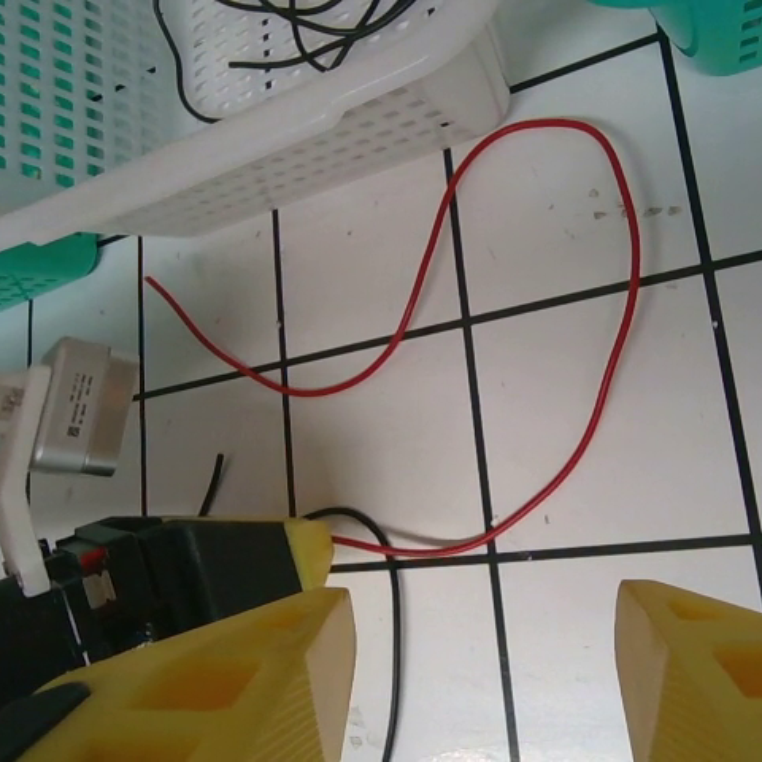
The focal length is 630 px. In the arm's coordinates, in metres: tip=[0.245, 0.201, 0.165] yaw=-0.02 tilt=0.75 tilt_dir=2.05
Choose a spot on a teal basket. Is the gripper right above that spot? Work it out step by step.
Teal basket: at (731, 35)
Where the gripper would land: (652, 546)
Gap right in the picture ≈ 0.044 m
Gap up in the picture ≈ 0.165 m
Picture right, in the arm's axes = (cos(yaw), sin(yaw)) = (cos(-0.02), sin(-0.02)) = (1.000, -0.020)
Picture up, in the arm's axes = (-sin(yaw), cos(yaw)) = (0.020, 1.000)
Move = gap right × picture right + gap up × picture up = 0.044 × (1.000, -0.020) + 0.165 × (0.020, 1.000) = (0.047, 0.164) m
New position = tip + move = (0.245, 0.201) + (0.047, 0.164) = (0.292, 0.365) m
Length of the move = √(0.047² + 0.164²) = 0.171 m
Lined up (within 0.02 m)? 0.171 ≥ 0.02, so no
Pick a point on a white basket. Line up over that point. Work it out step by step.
White basket: at (81, 142)
Where the gripper would land: (652, 546)
Gap right in the picture ≈ -0.251 m
Gap up in the picture ≈ 0.197 m
Picture right, in the arm's axes = (cos(yaw), sin(yaw)) = (cos(-0.02), sin(-0.02)) = (1.000, -0.020)
Picture up, in the arm's axes = (-sin(yaw), cos(yaw)) = (0.020, 1.000)
Move = gap right × picture right + gap up × picture up = -0.251 × (1.000, -0.020) + 0.197 × (0.020, 1.000) = (-0.247, 0.202) m
New position = tip + move = (0.245, 0.201) + (-0.247, 0.202) = (-0.002, 0.403) m
Length of the move = √((-0.247)² + 0.202²) = 0.319 m
Already lined up (within 0.02 m)? 0.319 ≥ 0.02, so no
